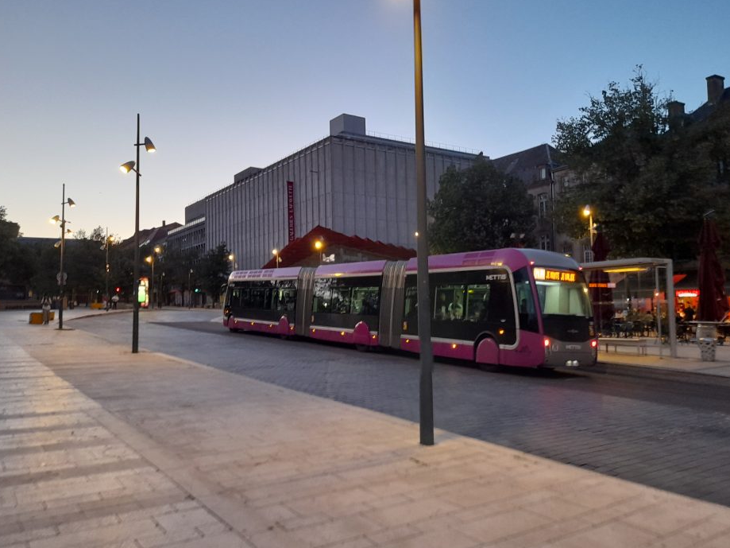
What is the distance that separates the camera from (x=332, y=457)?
21.3 feet

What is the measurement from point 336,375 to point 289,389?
3011mm

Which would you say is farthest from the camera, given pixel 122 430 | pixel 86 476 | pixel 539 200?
pixel 539 200

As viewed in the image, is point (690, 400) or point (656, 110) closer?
point (690, 400)

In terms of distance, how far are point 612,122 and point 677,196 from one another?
447 centimetres

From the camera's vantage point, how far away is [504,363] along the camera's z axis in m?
15.2

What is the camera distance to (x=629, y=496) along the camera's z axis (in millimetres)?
5145

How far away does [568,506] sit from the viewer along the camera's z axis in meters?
4.91

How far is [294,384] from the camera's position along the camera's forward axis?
513 inches

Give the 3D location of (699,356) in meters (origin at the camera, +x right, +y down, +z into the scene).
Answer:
(10.16, 2.51, 18.30)

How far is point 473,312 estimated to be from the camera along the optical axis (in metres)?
16.3

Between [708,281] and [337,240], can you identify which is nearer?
[708,281]

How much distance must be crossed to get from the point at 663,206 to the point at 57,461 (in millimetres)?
24419

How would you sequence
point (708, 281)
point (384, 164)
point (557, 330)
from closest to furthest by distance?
point (557, 330) < point (708, 281) < point (384, 164)

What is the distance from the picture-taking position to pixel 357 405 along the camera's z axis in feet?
34.7

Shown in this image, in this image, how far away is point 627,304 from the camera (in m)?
23.1

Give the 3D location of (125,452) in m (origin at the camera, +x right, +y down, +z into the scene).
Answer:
(-2.64, 1.98, 6.77)

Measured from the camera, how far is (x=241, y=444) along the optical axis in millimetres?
7178

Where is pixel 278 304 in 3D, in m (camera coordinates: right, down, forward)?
(-3.85, 1.34, 26.97)

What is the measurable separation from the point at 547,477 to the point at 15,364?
15299 mm

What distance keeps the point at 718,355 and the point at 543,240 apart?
120 feet

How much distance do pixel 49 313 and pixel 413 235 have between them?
4346cm

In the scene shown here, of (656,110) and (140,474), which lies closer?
(140,474)
